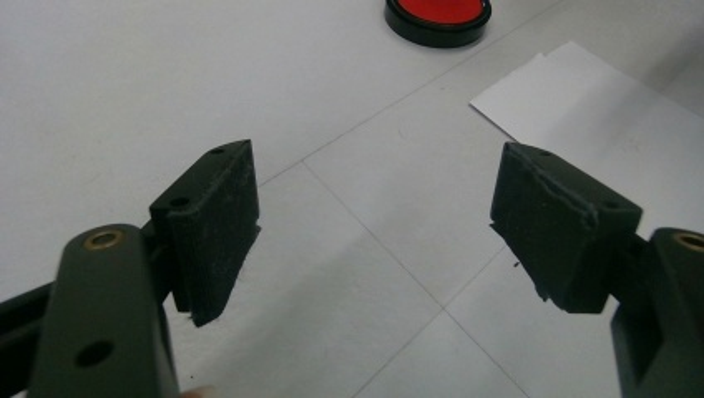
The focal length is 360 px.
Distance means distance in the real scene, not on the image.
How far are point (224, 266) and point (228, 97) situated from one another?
13.8 cm

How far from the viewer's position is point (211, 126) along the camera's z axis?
0.183m

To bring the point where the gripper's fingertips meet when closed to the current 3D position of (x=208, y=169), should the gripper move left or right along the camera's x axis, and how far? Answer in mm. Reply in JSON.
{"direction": "left", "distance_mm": 38}

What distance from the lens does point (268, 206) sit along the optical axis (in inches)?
6.33

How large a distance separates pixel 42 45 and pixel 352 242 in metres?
0.215

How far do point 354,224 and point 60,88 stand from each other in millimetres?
174

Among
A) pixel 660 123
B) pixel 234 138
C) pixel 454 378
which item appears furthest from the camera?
pixel 660 123

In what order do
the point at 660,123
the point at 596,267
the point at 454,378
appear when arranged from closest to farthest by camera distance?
the point at 596,267
the point at 454,378
the point at 660,123

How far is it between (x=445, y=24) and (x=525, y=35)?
2.44 inches

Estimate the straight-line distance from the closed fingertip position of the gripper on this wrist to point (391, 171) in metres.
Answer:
0.069

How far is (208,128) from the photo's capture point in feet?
0.598

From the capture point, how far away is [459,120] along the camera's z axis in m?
0.195

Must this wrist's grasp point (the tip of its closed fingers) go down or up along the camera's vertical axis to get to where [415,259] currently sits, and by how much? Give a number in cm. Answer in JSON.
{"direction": "down", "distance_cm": 3.0}

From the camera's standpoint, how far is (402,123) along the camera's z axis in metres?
0.192

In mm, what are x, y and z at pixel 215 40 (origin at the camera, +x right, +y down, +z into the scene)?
(-84, -97, 218)

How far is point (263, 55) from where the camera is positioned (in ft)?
0.702

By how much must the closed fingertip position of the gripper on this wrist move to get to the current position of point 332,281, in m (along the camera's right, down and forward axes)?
(-0.012, 0.037, 0.037)

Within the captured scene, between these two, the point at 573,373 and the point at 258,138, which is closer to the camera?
the point at 573,373

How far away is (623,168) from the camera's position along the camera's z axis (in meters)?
0.184

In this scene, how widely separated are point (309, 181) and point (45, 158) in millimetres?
123

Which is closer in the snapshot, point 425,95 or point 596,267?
point 596,267

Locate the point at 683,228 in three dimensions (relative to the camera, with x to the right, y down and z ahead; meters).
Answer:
(0.154, 0.013, 0.167)

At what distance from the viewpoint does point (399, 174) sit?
0.174m

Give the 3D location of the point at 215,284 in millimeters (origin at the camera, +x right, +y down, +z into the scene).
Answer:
(-29, 18, 77)

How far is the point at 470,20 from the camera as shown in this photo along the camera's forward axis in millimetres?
223

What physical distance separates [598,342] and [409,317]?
7.4cm
